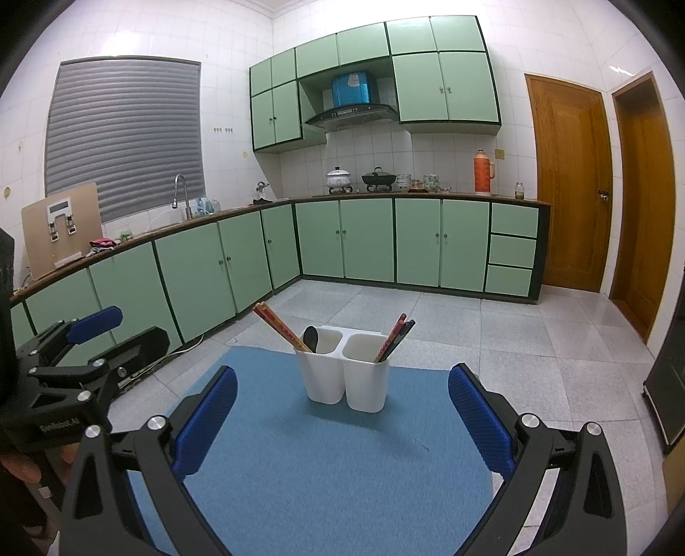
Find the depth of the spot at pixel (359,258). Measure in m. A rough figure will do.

About 2.3 m

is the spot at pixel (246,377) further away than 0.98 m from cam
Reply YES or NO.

NO

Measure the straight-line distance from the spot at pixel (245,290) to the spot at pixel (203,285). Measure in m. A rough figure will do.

About 0.4 m

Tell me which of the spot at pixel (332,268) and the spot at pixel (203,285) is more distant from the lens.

The spot at pixel (332,268)

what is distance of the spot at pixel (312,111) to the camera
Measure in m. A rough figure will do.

About 2.2 m

